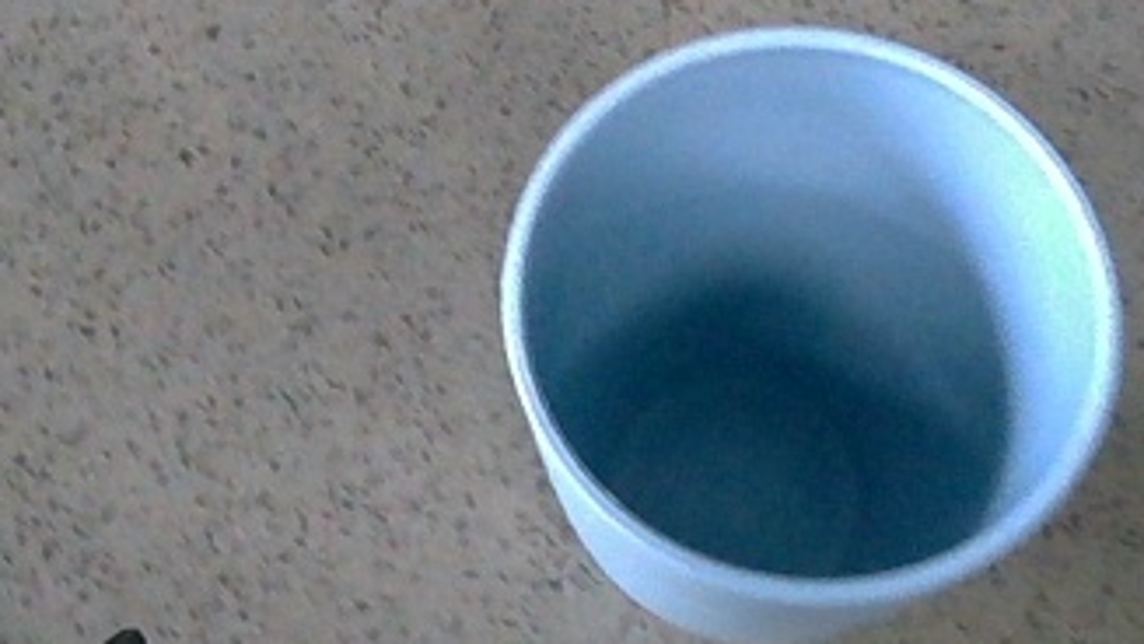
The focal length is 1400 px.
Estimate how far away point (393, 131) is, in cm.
30.6
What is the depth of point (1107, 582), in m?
0.270
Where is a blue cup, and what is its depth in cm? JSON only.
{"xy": [813, 292], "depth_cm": 25.1}
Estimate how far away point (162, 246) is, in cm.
29.5
